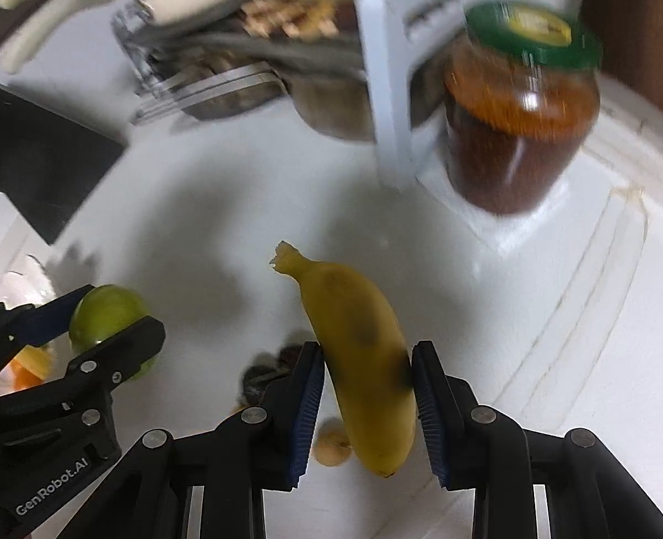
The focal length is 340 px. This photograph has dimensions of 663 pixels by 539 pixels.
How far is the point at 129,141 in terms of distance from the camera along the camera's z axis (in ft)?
1.283

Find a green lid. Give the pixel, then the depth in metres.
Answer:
(535, 37), 0.117 metres

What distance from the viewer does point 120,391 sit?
0.238 m

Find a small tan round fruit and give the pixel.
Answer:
(332,442)

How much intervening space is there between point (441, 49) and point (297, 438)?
21.7 centimetres

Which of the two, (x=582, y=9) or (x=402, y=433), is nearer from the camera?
(x=402, y=433)

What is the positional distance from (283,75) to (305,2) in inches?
2.57

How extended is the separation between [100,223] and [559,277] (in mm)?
460

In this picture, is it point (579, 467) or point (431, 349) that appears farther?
point (431, 349)

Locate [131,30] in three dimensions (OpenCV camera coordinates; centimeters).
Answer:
(-26.2, -29.4, 29.2)

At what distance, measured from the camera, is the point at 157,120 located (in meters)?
0.394

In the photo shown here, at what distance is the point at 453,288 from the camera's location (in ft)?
0.728

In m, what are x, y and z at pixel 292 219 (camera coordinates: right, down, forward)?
(-0.032, -0.040, 0.273)

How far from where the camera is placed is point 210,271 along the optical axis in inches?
10.54

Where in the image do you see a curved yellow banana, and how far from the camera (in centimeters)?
[362, 357], 10.7 centimeters

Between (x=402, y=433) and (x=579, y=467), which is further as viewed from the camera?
(x=402, y=433)

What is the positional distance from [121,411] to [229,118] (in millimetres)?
322

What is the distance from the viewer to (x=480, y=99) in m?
0.153

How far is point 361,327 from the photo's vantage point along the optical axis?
111mm

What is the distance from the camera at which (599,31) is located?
5.50 inches
